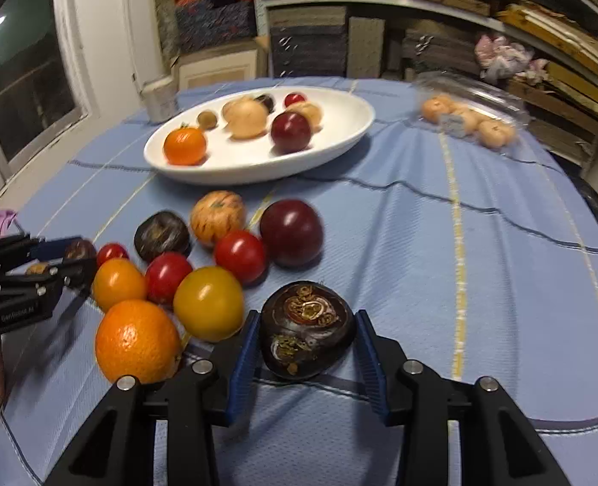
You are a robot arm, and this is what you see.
Between point (x=358, y=416) and point (x=404, y=328), the one lying at greater depth is point (x=404, y=328).
Point (x=86, y=213) has a depth from the camera of 23 centimetres.
Of point (x=482, y=205) and point (x=249, y=82), the one sitting further away is point (x=249, y=82).
For point (x=149, y=393) versus point (x=318, y=221), closer to the camera is point (x=149, y=393).
